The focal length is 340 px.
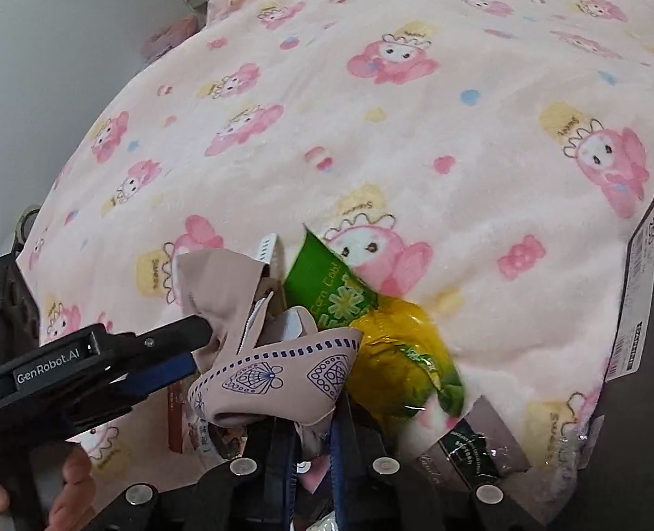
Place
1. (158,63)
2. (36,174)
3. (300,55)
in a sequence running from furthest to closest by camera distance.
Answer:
(36,174), (158,63), (300,55)

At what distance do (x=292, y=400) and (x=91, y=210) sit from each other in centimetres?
42.7

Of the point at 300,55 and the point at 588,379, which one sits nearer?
the point at 588,379

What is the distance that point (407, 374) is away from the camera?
174 mm

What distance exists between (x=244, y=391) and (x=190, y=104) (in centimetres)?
44.7

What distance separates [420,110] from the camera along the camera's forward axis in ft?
0.832

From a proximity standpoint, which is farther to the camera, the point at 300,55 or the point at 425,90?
the point at 300,55

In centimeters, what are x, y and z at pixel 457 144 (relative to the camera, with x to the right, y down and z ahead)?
(9.6, -9.1, 22.8)

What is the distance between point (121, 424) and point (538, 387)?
30.8 cm

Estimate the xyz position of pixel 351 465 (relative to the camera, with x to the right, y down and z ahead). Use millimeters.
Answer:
(7, 53, 79)

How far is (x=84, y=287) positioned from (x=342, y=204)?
29.2 centimetres

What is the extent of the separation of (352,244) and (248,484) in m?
0.175

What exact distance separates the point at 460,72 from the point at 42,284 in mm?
550

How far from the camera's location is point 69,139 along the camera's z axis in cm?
136.2

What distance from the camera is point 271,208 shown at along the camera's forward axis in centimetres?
26.8

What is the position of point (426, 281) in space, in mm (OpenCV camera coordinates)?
(59, 9, 198)

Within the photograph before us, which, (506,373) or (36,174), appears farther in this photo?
(36,174)

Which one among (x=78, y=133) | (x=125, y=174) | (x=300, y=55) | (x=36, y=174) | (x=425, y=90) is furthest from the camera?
(x=78, y=133)

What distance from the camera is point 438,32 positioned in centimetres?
26.8

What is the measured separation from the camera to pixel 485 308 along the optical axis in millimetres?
178

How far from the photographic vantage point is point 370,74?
0.943ft

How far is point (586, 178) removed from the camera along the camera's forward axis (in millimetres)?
178

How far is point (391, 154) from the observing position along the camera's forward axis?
9.87 inches
